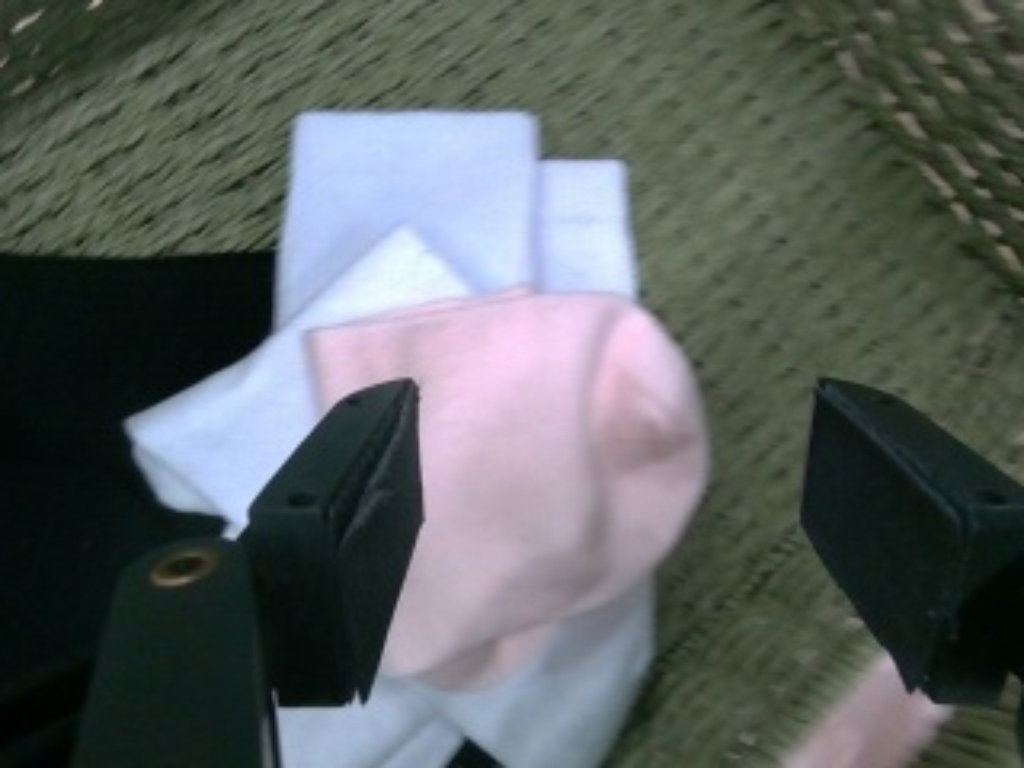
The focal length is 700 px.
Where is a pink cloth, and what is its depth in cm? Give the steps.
Pixel: (564, 430)
Endpoints: (486, 303), (562, 617)
Apparent span = √((562 - 486)² + (617 - 303)²) = 323 px
Physical span ≈ 7.9 cm
Depth = focal length × physical span / apparent span = 700 × 7.9 / 323 = 17.1 cm
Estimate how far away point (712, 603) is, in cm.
21.0
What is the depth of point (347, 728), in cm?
16.4
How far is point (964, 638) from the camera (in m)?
0.070
